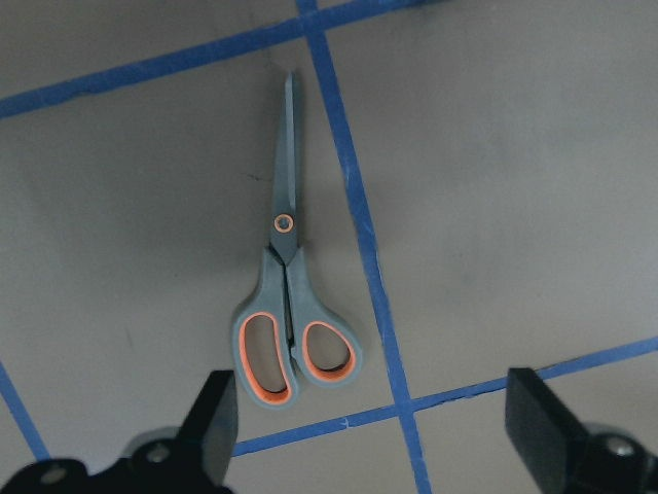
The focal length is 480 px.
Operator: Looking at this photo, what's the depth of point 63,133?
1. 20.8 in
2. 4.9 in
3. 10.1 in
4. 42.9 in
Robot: 3
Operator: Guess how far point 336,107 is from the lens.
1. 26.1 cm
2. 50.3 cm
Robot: 1
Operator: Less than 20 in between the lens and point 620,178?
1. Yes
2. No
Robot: 1
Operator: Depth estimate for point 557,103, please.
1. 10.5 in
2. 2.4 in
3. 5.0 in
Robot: 1
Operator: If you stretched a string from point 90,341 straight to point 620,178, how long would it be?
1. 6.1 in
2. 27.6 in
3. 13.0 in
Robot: 3
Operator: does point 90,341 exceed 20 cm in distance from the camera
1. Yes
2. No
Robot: 1
